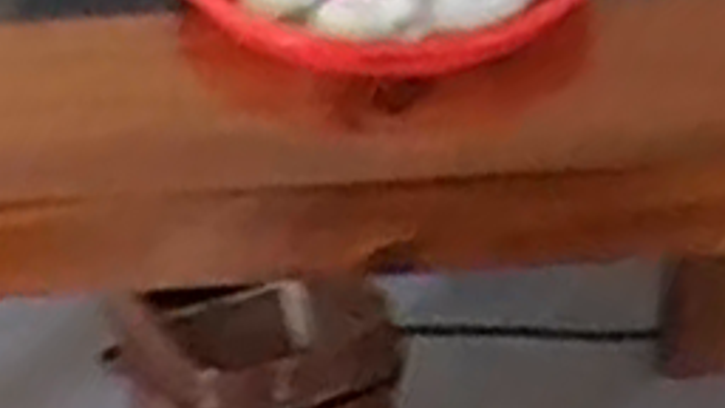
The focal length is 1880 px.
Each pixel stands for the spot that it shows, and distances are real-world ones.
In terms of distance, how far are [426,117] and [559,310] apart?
0.833m

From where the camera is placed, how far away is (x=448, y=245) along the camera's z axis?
1.019 m

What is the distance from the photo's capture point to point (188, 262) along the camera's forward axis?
0.994 metres

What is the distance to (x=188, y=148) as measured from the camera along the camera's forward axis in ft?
3.747

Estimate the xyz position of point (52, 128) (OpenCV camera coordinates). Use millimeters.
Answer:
(-192, -46, 1152)

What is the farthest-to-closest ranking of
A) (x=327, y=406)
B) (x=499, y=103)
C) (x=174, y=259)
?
(x=327, y=406) → (x=499, y=103) → (x=174, y=259)

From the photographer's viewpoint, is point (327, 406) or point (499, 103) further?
point (327, 406)

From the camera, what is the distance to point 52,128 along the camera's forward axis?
115.2cm

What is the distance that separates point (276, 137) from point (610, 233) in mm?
223

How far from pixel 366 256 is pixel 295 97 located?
0.130m

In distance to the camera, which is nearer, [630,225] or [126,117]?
[630,225]

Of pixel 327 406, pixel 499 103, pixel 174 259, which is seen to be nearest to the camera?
pixel 174 259

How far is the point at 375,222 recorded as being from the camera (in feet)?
3.240

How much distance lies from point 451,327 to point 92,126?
82.6 centimetres

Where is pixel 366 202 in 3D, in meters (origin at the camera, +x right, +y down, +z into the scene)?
(0.002, -0.001, 0.982)

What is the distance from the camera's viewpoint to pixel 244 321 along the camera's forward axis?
1422 millimetres

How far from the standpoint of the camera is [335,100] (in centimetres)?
108.1

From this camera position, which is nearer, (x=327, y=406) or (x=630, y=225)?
(x=630, y=225)

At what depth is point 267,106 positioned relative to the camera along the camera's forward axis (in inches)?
43.41

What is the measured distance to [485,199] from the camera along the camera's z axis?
0.987 metres

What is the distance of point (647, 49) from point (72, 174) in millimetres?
364

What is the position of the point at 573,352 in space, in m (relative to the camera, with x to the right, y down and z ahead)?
(0.215, 0.151, 1.919)

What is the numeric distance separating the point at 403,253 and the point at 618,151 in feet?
0.705
